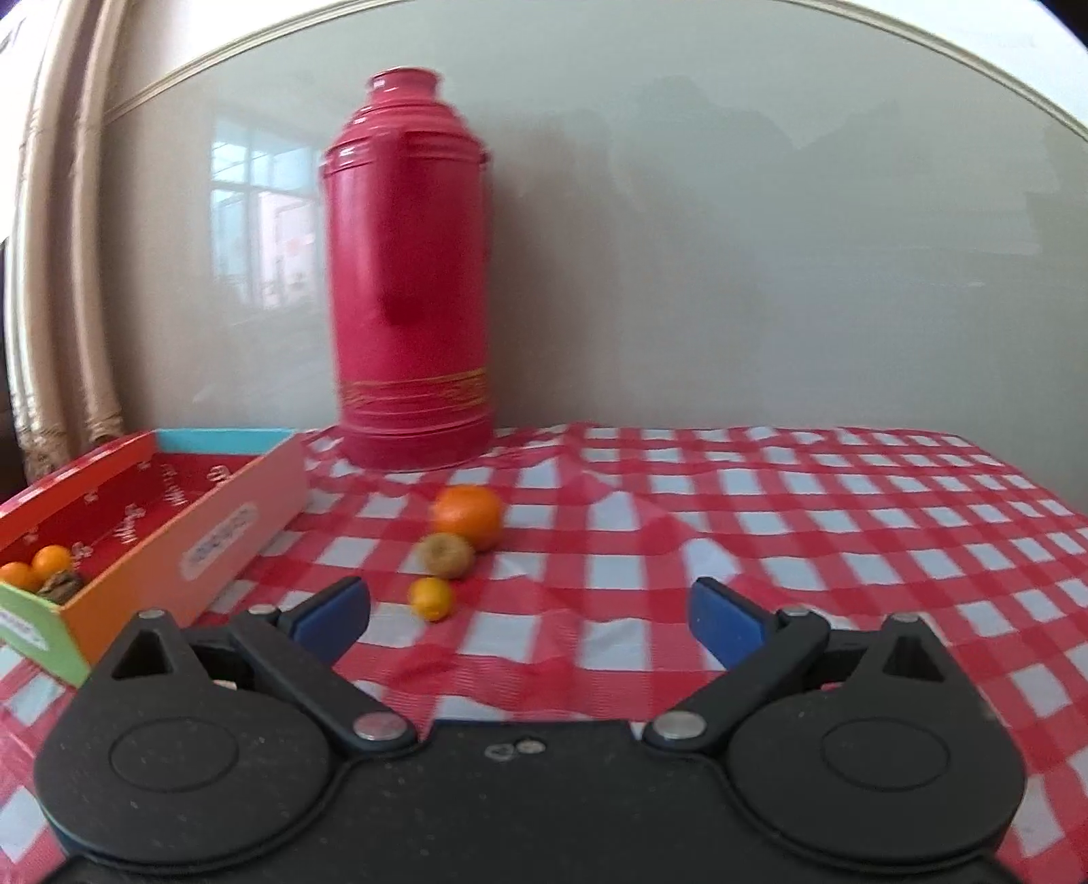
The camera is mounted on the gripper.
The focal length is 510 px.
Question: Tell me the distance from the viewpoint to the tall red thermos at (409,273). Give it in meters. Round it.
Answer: About 0.35 meters

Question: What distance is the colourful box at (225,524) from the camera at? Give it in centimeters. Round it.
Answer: About 24 centimeters

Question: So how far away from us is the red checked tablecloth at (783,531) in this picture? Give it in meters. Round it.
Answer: About 0.29 meters

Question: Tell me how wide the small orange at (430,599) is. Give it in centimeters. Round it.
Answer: About 2 centimeters

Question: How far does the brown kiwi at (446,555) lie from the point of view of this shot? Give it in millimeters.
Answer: About 254 millimeters

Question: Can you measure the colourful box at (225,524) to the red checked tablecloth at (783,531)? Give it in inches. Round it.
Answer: About 13 inches

